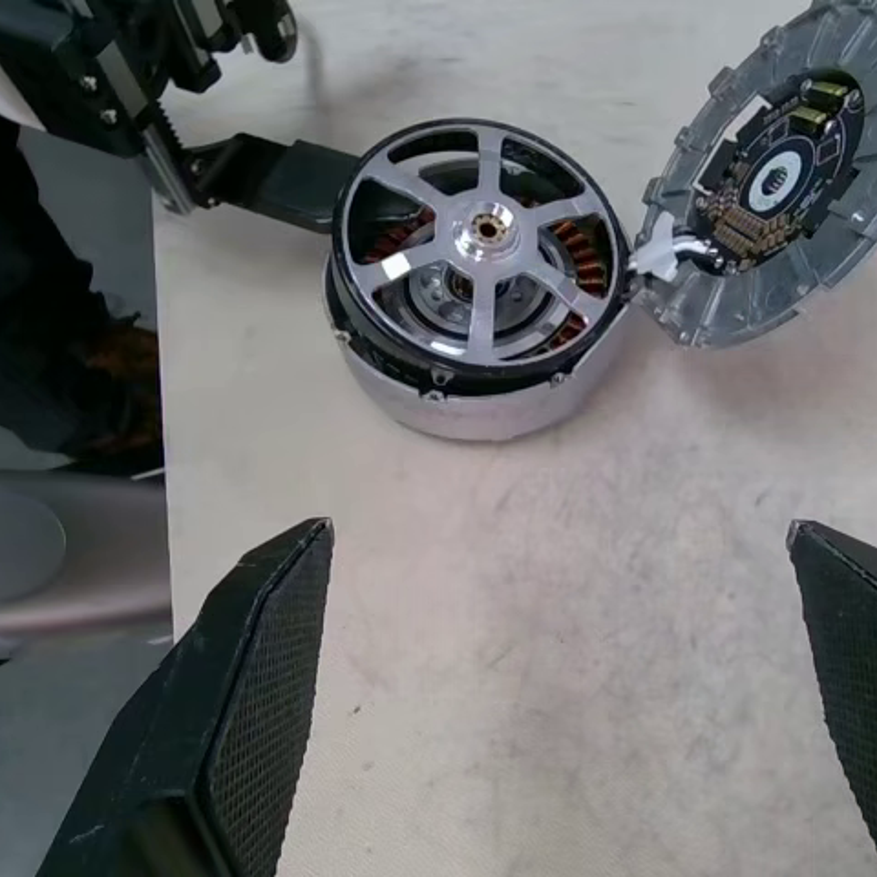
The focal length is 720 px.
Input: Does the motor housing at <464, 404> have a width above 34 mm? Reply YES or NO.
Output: YES
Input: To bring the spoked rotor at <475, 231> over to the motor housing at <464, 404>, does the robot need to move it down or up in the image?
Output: Down
